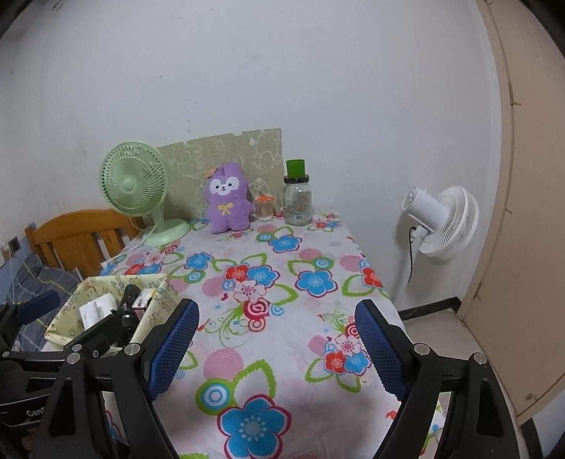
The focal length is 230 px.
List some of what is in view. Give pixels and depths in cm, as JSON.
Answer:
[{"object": "white floor fan", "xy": [441, 224], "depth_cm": 62.2}]

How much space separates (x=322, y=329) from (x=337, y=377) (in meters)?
0.088

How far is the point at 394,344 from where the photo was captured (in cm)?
7.3

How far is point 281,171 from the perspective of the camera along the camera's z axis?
2.446 feet

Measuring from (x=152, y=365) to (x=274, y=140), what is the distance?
0.724 m

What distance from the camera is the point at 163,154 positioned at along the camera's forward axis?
688 millimetres

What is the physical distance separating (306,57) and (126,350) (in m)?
0.807

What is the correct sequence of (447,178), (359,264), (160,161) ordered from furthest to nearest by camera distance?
(447,178) → (160,161) → (359,264)

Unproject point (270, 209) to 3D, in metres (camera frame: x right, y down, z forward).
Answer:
(-0.039, -0.062, 0.717)

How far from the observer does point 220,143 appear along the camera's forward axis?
0.694m

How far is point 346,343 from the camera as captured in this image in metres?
0.292

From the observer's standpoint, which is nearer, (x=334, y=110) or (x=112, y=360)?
(x=112, y=360)

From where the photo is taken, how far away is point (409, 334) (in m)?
1.035

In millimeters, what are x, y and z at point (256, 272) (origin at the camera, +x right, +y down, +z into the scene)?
(-56, 91, 473)

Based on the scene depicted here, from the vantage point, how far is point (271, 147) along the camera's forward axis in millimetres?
710

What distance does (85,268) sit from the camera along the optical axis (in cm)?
81.2

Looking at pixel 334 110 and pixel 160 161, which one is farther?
pixel 334 110

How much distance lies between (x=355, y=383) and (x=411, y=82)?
35.81 inches
